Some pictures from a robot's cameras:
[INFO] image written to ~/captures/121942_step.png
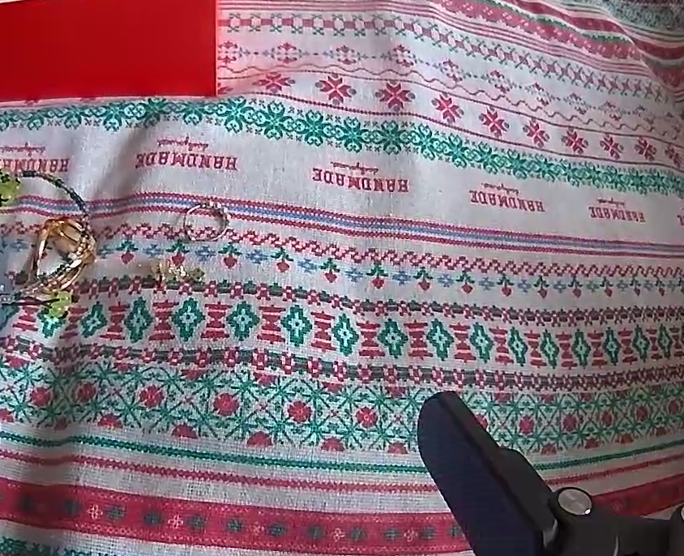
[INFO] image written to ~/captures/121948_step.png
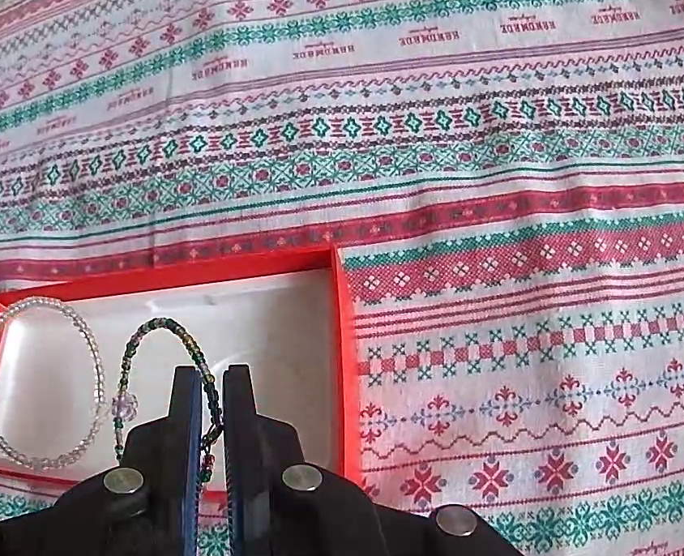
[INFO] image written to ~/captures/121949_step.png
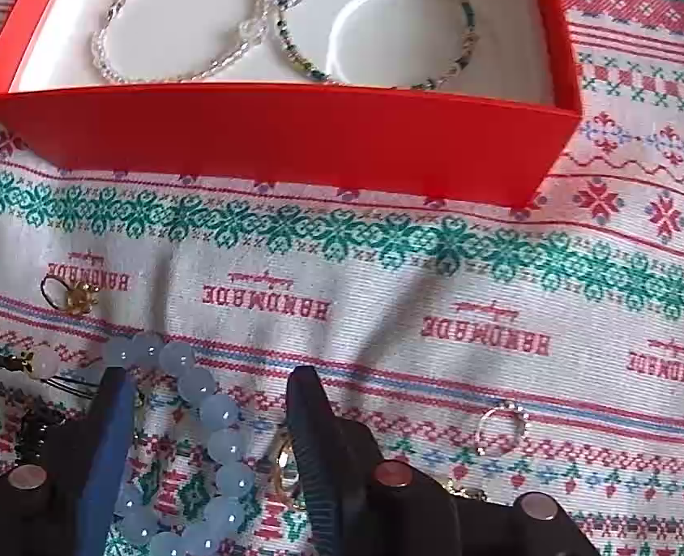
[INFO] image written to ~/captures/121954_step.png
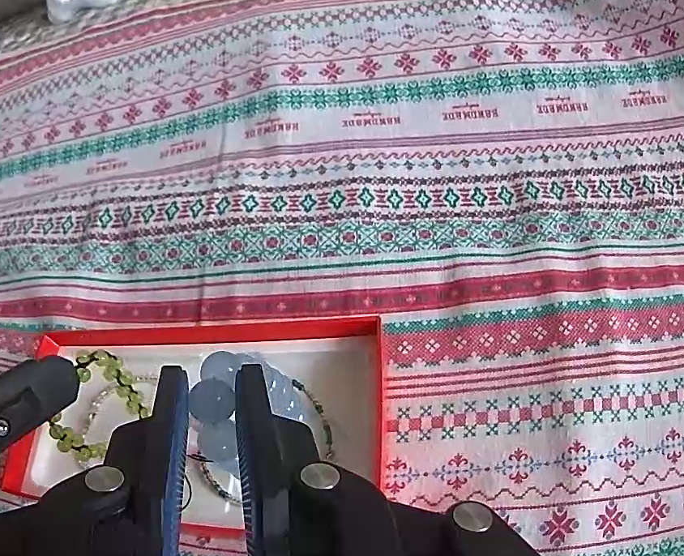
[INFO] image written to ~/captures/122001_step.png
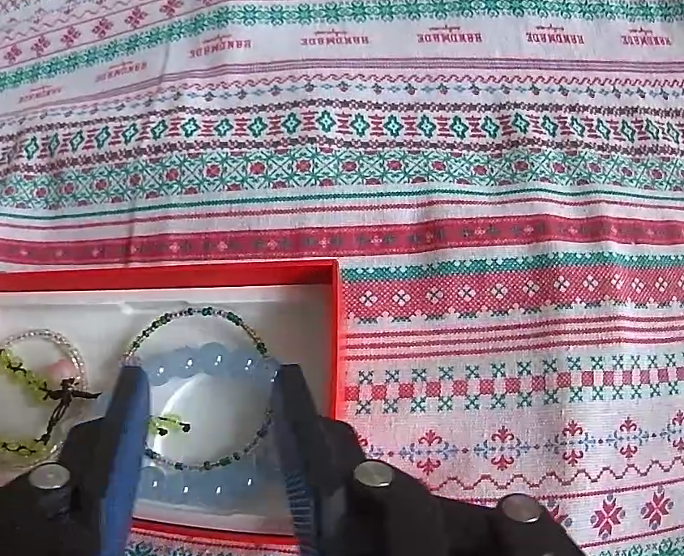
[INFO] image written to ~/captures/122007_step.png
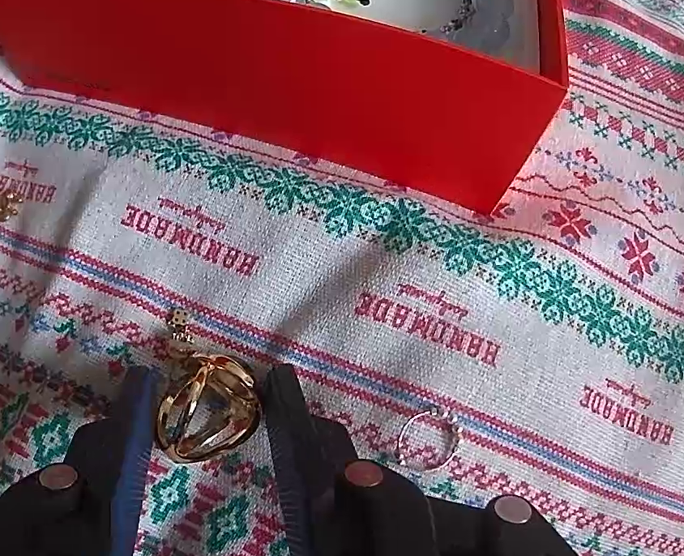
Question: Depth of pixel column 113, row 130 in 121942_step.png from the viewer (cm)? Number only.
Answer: 18.7

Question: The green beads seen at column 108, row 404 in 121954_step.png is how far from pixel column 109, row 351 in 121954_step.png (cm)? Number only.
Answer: 2.9

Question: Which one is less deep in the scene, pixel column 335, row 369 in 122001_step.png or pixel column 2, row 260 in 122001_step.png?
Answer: pixel column 335, row 369 in 122001_step.png

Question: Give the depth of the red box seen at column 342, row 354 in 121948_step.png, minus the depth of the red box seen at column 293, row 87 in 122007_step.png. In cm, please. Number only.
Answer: 4.6

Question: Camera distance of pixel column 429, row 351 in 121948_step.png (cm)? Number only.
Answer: 22.5

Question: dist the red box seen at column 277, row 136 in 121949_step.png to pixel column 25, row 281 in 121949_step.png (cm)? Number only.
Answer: 11.7

